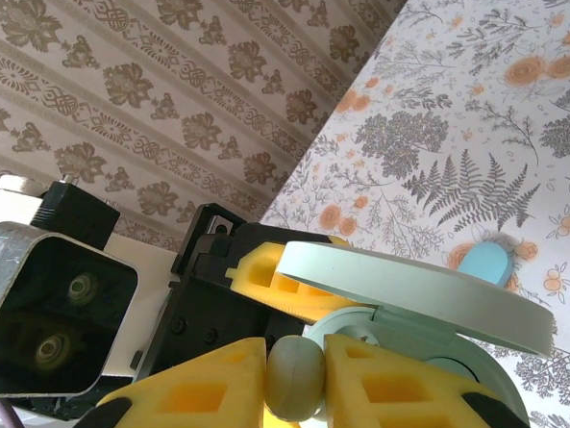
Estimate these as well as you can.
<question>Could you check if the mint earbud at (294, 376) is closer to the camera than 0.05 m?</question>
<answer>No</answer>
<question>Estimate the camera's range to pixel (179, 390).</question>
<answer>0.070 m</answer>
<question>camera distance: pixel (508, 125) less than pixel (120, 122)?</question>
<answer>Yes</answer>
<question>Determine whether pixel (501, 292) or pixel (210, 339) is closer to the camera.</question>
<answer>Pixel (501, 292)</answer>
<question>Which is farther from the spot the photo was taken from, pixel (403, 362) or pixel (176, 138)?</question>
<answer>Pixel (176, 138)</answer>
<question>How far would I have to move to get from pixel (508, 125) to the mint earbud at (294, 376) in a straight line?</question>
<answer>0.444 m</answer>
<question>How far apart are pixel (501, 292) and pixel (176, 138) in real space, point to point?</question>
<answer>0.624 m</answer>
